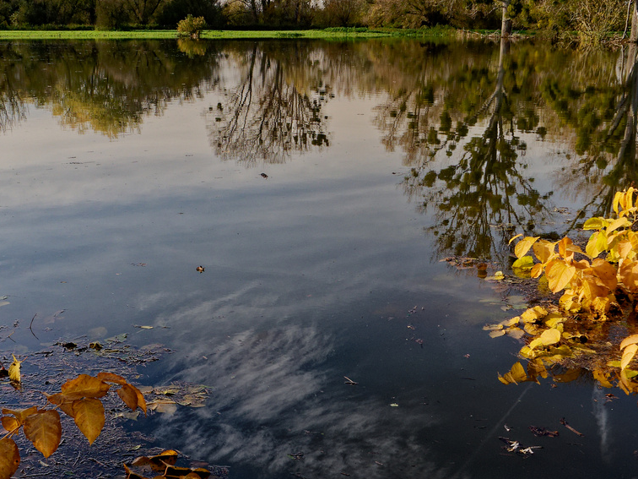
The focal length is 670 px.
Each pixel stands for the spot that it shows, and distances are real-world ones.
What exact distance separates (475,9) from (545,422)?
55751 millimetres

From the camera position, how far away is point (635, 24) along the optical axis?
39561 mm

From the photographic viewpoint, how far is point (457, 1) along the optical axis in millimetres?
56510

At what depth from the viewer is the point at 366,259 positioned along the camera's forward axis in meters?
6.23

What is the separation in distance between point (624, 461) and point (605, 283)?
1.84 meters

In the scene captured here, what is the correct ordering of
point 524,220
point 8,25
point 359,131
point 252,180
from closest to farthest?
point 524,220
point 252,180
point 359,131
point 8,25

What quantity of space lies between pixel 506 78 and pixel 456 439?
64.9ft

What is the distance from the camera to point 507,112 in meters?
14.8

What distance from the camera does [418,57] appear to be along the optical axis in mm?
31511

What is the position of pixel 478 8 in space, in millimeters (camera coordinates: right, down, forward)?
(12266, -17850, 54451)

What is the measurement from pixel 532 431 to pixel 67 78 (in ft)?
66.4

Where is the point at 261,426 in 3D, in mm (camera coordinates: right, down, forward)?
(-324, 1031, 3668)

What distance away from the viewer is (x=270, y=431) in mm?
3627

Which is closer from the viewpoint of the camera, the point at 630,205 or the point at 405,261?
the point at 630,205

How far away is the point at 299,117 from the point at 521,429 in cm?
1139

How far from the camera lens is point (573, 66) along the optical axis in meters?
26.7

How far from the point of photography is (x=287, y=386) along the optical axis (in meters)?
4.09

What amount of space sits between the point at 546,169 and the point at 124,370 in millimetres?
7482

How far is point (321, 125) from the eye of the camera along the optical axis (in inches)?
530

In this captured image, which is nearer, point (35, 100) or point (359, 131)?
point (359, 131)

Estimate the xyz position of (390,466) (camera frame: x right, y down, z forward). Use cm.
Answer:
(35, 115, 339)

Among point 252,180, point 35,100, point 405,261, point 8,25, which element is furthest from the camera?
point 8,25

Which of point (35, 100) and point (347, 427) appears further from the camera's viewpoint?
point (35, 100)
